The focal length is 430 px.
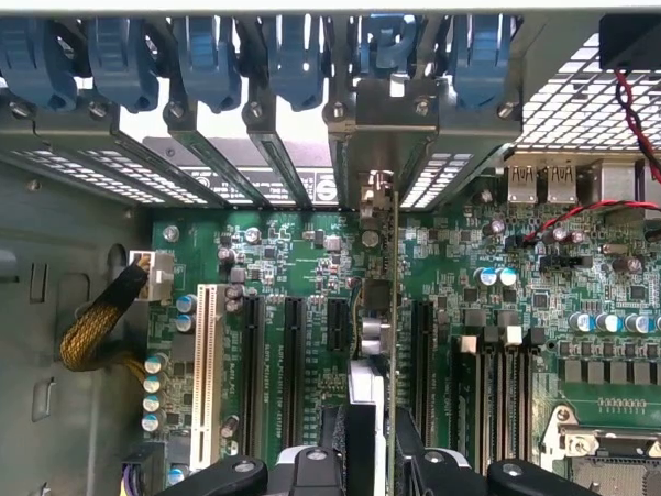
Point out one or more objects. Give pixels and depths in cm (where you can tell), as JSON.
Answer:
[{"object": "gpu", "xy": [393, 309]}, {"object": "green motherboard", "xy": [300, 248], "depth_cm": 21.8}]

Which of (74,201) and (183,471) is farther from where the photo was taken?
(183,471)

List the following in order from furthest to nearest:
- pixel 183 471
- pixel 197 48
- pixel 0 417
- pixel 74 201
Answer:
pixel 183 471, pixel 74 201, pixel 0 417, pixel 197 48

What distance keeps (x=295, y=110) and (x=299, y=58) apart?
0.041 feet

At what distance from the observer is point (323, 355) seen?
213 mm

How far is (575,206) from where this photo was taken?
0.667ft

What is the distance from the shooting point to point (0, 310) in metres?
0.137

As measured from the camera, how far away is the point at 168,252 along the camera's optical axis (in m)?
0.221

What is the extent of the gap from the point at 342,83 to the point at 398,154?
27 millimetres

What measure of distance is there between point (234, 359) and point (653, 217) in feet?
0.657

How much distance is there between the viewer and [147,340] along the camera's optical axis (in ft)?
0.711

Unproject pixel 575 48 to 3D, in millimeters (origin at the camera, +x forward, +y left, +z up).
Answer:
(100, -57, 46)

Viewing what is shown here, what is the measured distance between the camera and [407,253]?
215 mm

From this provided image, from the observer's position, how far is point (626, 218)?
0.197m

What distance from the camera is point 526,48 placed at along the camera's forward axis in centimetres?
10.1

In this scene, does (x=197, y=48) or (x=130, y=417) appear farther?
(x=130, y=417)

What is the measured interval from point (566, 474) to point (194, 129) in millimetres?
220

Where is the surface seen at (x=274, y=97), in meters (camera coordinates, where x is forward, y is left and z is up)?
(0.108, 0.014, 0.037)
